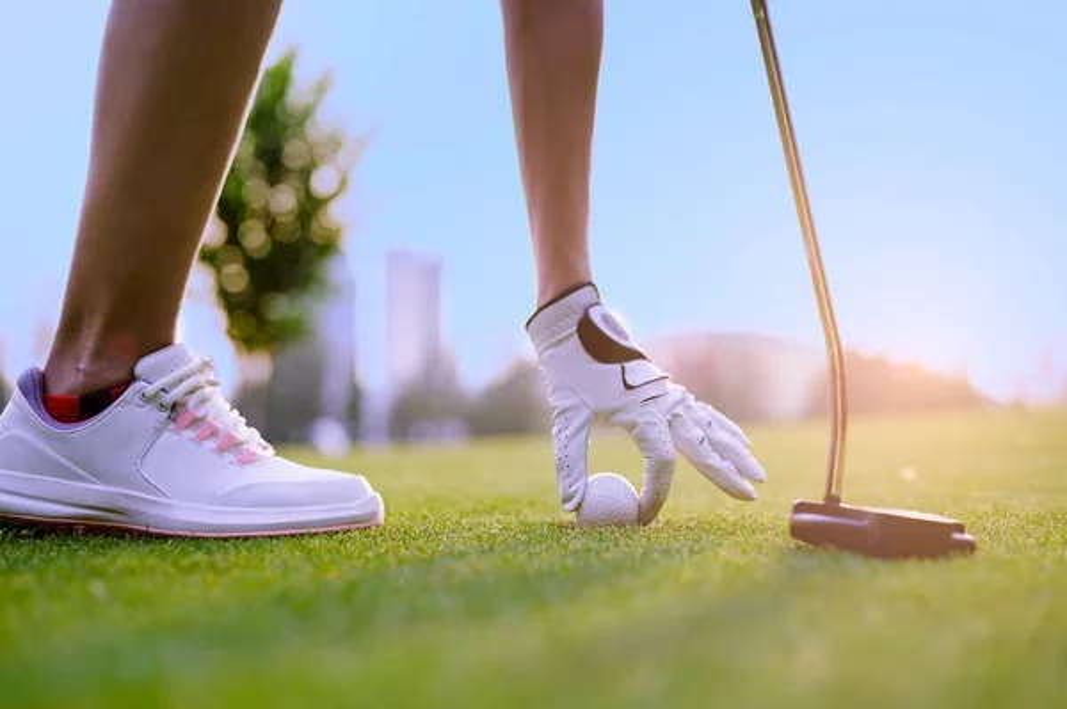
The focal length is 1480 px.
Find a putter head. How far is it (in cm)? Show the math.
Location: (879, 530)
Endpoints: (790, 521), (973, 542)
Apparent size = √((973 - 790)² + (542 - 521)²) = 184 px
Physical size ≈ 10.5 cm
Distance from the camera = focal length · physical size / apparent size = 1480 · 10.5 / 184 = 84.5 cm
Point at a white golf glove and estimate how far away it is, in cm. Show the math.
Location: (628, 404)
Endpoints: (530, 320), (751, 500)
Apparent size = √((751 - 530)² + (500 - 320)²) = 285 px
Physical size ≈ 20.0 cm
Distance from the camera = focal length · physical size / apparent size = 1480 · 20.0 / 285 = 103.9 cm
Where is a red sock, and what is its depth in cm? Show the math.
Location: (80, 404)
Endpoints: (47, 411), (128, 386)
Apparent size = √((128 - 47)² + (411 - 386)²) = 85 px
Physical size ≈ 5.7 cm
Distance from the camera = focal length · physical size / apparent size = 1480 · 5.7 / 85 = 99.2 cm
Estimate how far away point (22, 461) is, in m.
0.988
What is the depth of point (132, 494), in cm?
98.0
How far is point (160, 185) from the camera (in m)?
0.949
